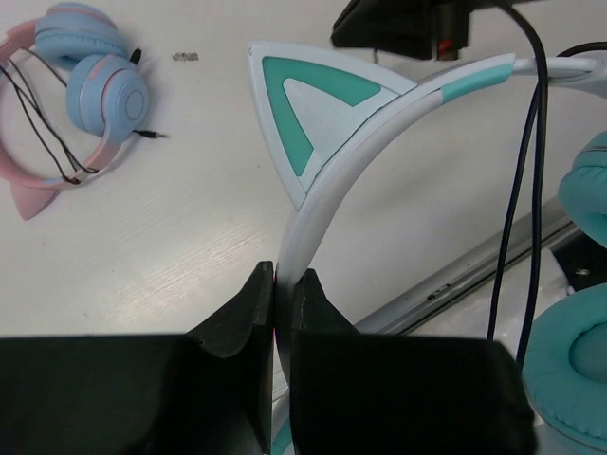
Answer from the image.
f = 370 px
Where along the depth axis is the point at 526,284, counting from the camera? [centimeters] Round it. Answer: 46
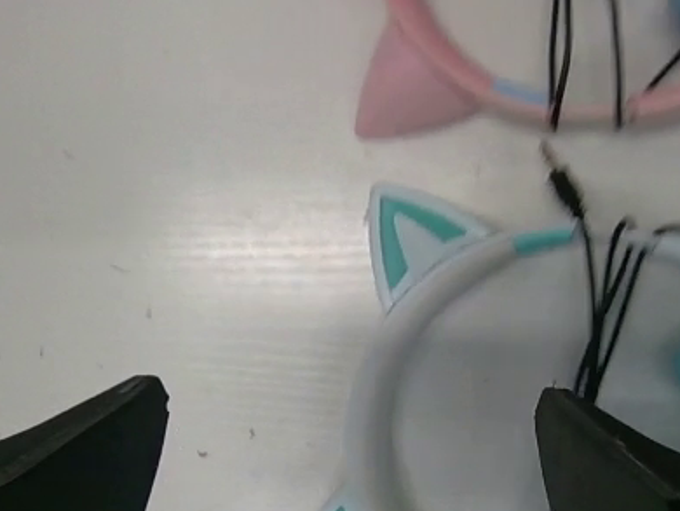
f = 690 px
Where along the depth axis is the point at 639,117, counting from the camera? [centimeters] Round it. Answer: 24
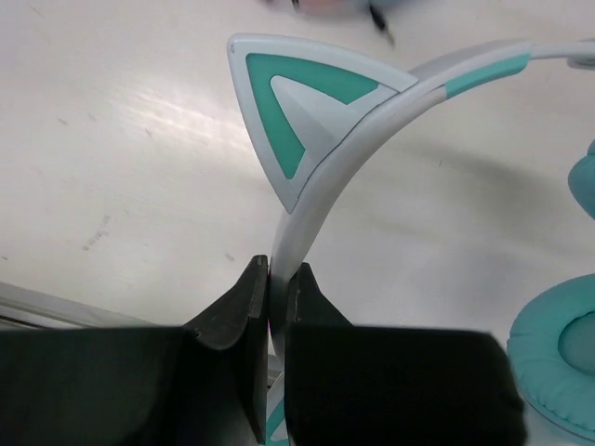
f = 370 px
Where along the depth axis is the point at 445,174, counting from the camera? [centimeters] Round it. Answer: 34
